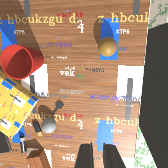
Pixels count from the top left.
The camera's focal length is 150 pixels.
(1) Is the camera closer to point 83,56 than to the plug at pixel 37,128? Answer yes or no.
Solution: yes
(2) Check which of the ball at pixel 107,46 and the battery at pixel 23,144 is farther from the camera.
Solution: battery
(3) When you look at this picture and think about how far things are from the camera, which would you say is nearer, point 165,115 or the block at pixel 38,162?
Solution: block at pixel 38,162
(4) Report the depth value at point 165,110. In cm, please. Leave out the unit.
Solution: 81.8
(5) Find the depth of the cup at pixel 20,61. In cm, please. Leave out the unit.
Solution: 37.8
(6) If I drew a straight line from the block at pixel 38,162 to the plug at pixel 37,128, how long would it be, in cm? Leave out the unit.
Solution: 9.2
